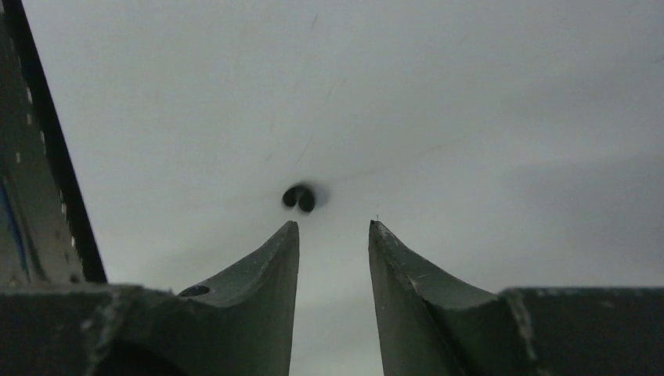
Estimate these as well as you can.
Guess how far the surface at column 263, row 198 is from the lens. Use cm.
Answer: I'd say 28.1 cm.
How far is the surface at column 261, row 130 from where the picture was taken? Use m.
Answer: I'd estimate 0.271 m.
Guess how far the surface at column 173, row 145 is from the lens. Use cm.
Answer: Approximately 28.5 cm.
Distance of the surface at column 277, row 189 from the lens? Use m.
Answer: It's roughly 0.278 m from the lens.
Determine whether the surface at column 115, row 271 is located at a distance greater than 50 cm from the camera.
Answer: no
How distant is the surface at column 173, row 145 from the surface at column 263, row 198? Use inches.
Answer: Somewhere around 3.5 in.
